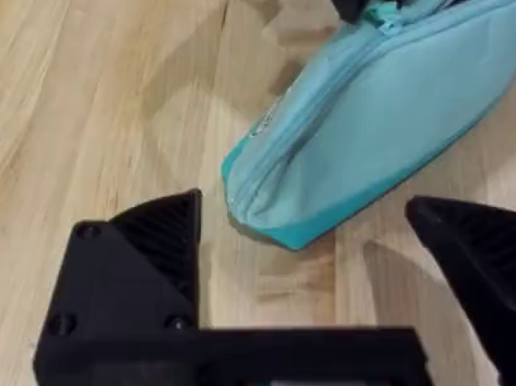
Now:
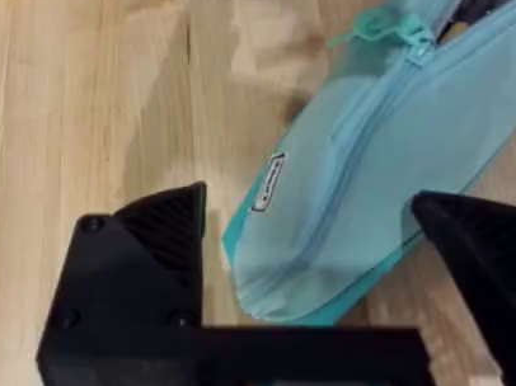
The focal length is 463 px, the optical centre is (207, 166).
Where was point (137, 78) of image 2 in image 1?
[175, 35]
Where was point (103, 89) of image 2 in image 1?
[144, 39]
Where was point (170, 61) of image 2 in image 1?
[206, 27]
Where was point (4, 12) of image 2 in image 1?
out of view
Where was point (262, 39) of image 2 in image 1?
[286, 23]
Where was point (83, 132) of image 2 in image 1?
[120, 69]
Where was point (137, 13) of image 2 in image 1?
out of view
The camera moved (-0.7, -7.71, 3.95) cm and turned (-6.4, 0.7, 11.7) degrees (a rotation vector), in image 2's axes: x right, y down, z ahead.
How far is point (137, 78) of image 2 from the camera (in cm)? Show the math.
In image 1: (175, 35)
Lens distortion: small
With the camera's turn undone = (175, 35) rotated by (6.4, -0.7, -11.7) degrees = (136, -12)
Disparity in y = -12 - 78 = -90 px
Pixels from centre = -12 - 166 = -178 px
Depth = (focal length * move down - pixels from centre * move ahead) / disparity = (463 * (-7.71) - (-178) * 3.95) / (-90) = (-3569.73 - (-703.1)) / (-90) = -2866.63 / (-90) = 31.9 cm
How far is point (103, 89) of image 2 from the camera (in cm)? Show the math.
In image 1: (144, 39)
Lens distortion: small
With the camera's turn undone = (144, 39) rotated by (6.4, -0.7, -11.7) degrees = (105, -2)
Disparity in y = -2 - 89 = -91 px
Pixels from centre = -2 - 166 = -168 px
Depth = (focal length * move down - pixels from centre * move ahead) / disparity = (463 * (-7.71) - (-168) * 3.95) / (-91) = (-3569.73 - (-663.6)) / (-91) = -2906.13 / (-91) = 31.9 cm
